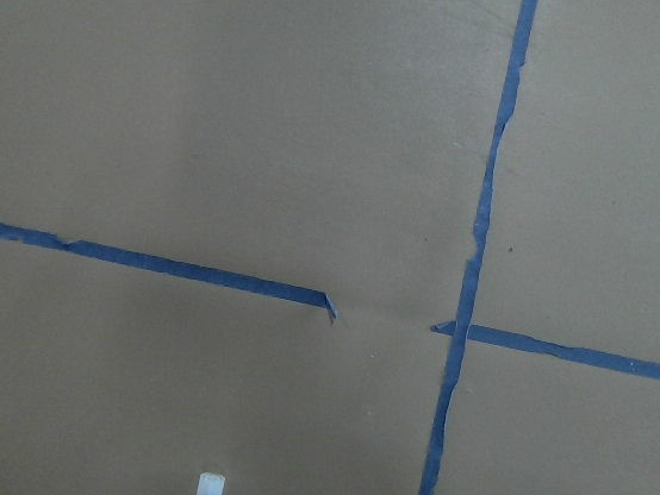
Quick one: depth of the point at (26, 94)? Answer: 37.4 centimetres.
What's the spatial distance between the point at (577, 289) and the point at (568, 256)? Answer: 2.2 centimetres.
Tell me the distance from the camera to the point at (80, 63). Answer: 37.4 centimetres.
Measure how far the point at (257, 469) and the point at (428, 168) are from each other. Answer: 22.5 centimetres.
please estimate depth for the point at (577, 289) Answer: 35.4 centimetres.
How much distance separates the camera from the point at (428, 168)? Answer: 36.2 centimetres.
